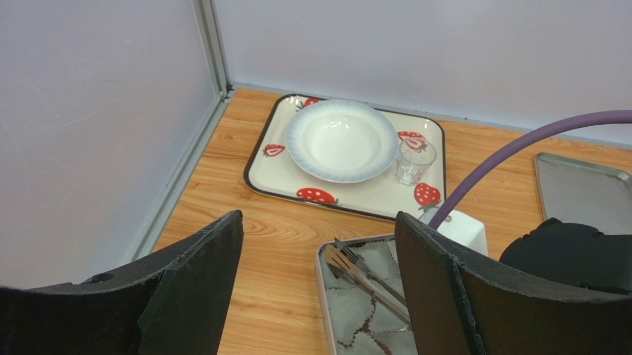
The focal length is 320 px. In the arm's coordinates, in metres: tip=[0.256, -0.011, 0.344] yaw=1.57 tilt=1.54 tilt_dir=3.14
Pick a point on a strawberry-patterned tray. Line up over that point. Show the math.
Strawberry-patterned tray: pixel (376, 197)
Spot straight below the gripper: below the picture
Gap right in the picture ≈ 0.116 m
Gap up in the picture ≈ 0.248 m
Picture right, in the arm's axes = (cos(yaw), sin(yaw)) = (cos(1.57), sin(1.57)) = (0.001, 1.000)
Picture up, in the arm's axes = (-sin(yaw), cos(yaw)) = (-1.000, 0.001)
Move = gap right · picture right + gap up · picture up = 0.116 · (0.001, 1.000) + 0.248 · (-1.000, 0.001) = (-0.248, 0.116) m
Target = tip + move = (0.256, -0.011) + (-0.248, 0.116) = (0.008, 0.105) m
Length of the move = √((-0.248)² + 0.116²) = 0.274 m
Lined up to begin with (within 0.02 m)? 0.274 ≥ 0.02, so no
